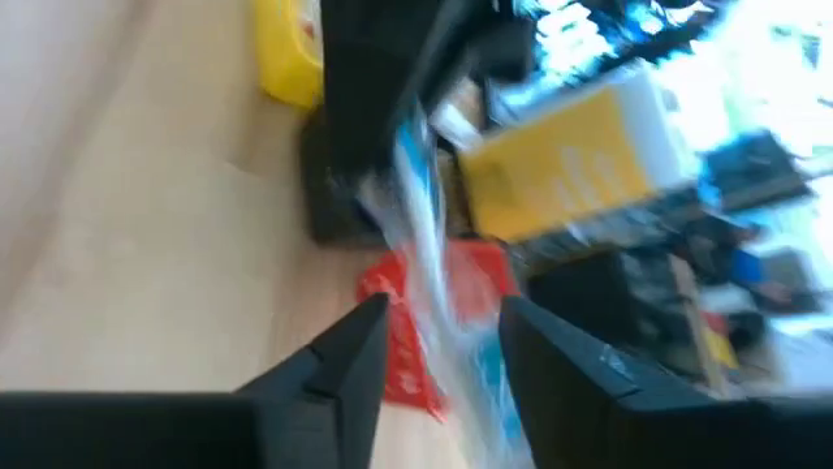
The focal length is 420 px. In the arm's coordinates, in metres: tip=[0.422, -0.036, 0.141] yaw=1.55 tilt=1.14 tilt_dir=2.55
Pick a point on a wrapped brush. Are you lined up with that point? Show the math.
Wrapped brush: pixel (423, 261)
Where the gripper would land if lowered vertically: (190, 380)
Error right in the picture ~ -0.012 m, ignoring height (the point only appears right of the landing spot because of the viewpoint)
Error up in the picture ~ 0.010 m
Picture right, in the arm's axes = (cos(yaw), sin(yaw)) = (cos(1.55), sin(1.55)) = (0.021, 1.000)
Picture up, in the arm's axes = (-sin(yaw), cos(yaw)) = (-1.000, 0.021)
Move = error right * picture right + error up * picture up = -0.012 * (0.021, 1.000) + 0.010 * (-1.000, 0.021) = (-0.010, -0.012) m
Target = tip + move = (0.422, -0.036) + (-0.010, -0.012) = (0.412, -0.048) m
Length of the move = sqrt((-0.010)**2 + (-0.012)**2) = 0.016 m
Lined up (within 0.02 m)? 0.016 < 0.02, so yes
